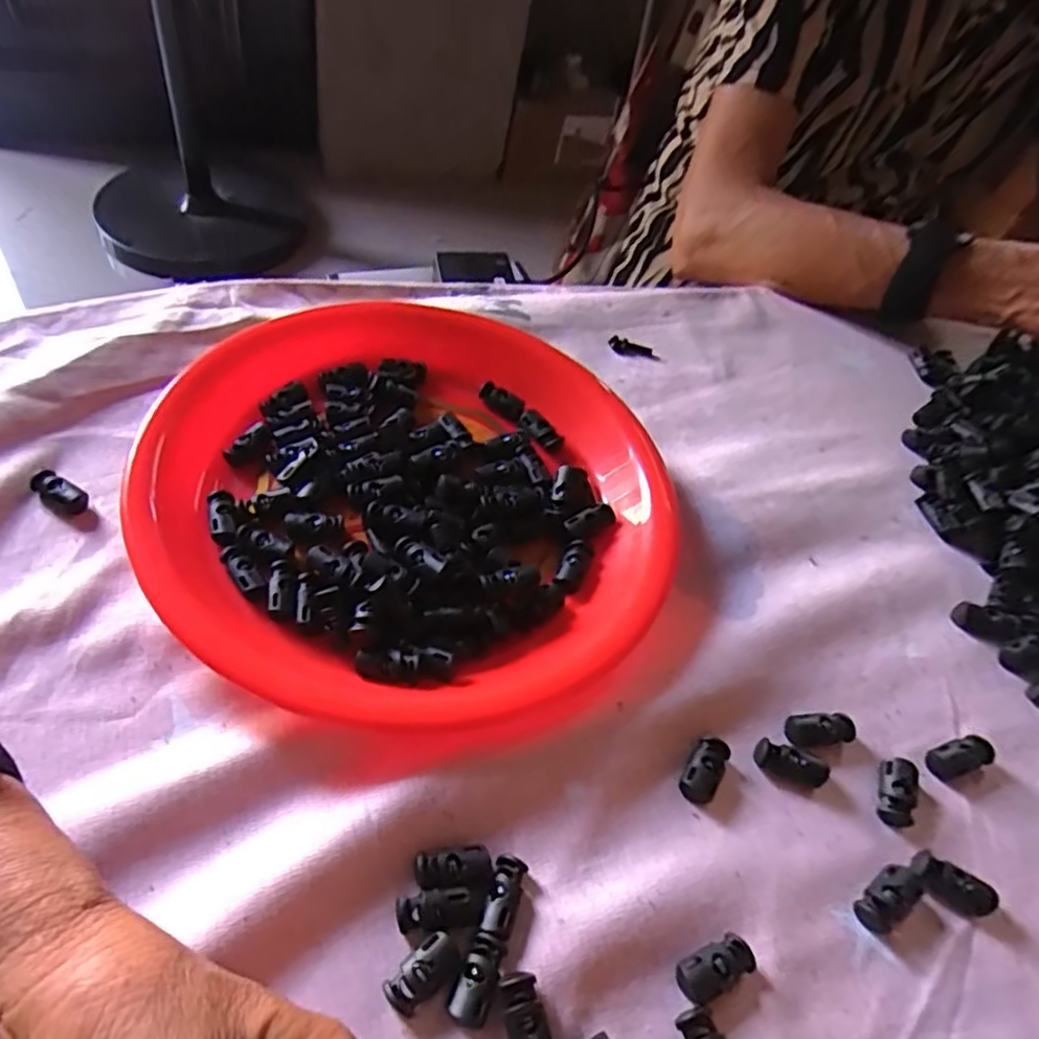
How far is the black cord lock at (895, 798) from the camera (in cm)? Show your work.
Endpoints: (899, 757), (897, 830)
Physical size ≈ 3.1 cm
Size in the image = √((899 - 897)² + (830 - 757)²) = 73 px
Focal length ≈ 670 px
Depth = focal length · physical size / size in the image = 670 · 3.1 / 73 = 28.5 cm
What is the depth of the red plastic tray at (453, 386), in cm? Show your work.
Endpoints: (119, 516), (677, 516)
Physical size ≈ 27.9 cm
Size in the image = 677 - 119 = 558 px
Depth = focal length · physical size / size in the image = 670 · 27.9 / 558 = 33.5 cm
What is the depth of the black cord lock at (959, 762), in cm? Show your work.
Endpoints: (928, 771), (992, 744)
Physical size ≈ 3.0 cm
Size in the image = √((992 - 928)² + (771 - 744)²) = 69 px
Depth = focal length · physical size / size in the image = 670 · 3.0 / 69 = 29.1 cm
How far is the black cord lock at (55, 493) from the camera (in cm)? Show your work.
Endpoints: (32, 476), (86, 512)
Physical size ≈ 3.2 cm
Size in the image = √((86 - 32)² + (512 - 476)²) = 65 px
Depth = focal length · physical size / size in the image = 670 · 3.2 / 65 = 33.0 cm
